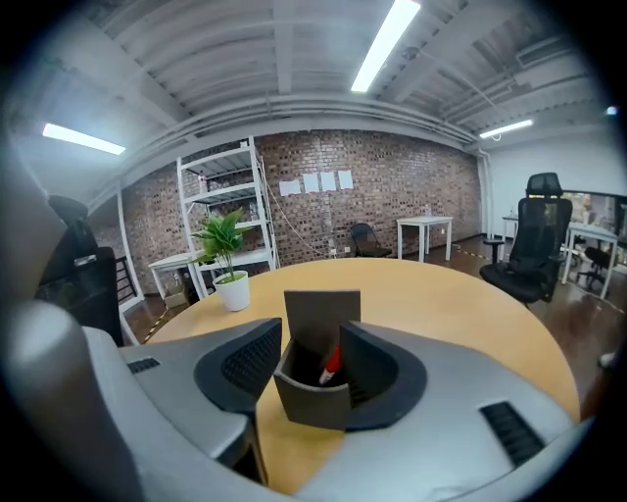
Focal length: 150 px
Estimate the camera's range to the surface at (409,238). Answer in feet.
=> ~8.1 feet
What depth would a depth sensor at the camera report for the surface at (313,222) (feet)?
=> ~7.1 feet
depth check: the surface at (233,248) vs the surface at (209,210), which is farther
=> The surface at (209,210)
Give me the depth of the surface at (332,224). Answer in feet.
=> ~7.3 feet
The surface at (409,125) — depth (feet)?
=> ~6.4 feet
How far does the camera sit from the surface at (176,269) (feet)?
=> ~6.7 feet
